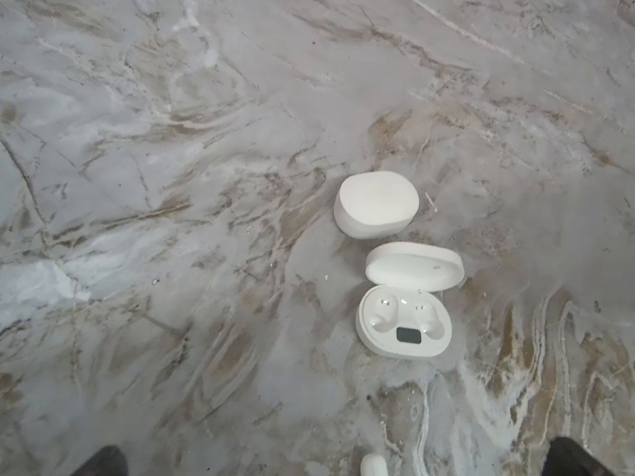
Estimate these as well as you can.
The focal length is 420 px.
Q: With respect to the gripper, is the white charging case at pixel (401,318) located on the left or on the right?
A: Right
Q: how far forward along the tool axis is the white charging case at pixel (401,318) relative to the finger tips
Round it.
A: About 0.14 meters
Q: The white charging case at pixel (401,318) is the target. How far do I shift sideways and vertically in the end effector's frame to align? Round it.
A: Right: 0.04 meters, down: 0.07 meters
